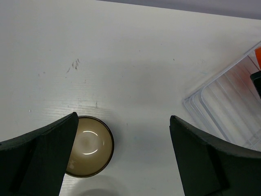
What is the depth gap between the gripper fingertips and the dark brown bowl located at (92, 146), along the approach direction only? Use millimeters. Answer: 58mm
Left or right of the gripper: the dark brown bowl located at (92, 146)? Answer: left
